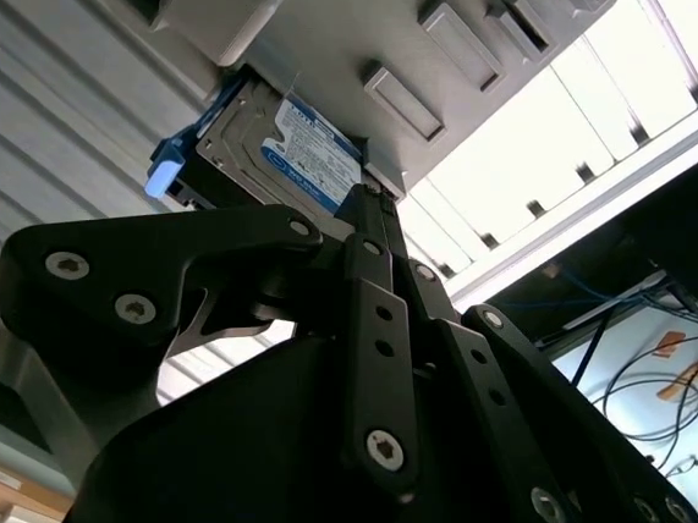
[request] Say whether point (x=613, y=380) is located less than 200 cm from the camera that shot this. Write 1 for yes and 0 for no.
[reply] 1
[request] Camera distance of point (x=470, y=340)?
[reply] 10.0 cm.
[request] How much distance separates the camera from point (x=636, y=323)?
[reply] 128.8 cm.
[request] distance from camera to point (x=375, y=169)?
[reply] 28.5 cm.
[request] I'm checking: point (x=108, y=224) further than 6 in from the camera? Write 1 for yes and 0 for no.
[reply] 0
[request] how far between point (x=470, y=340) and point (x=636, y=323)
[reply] 140.1 cm.
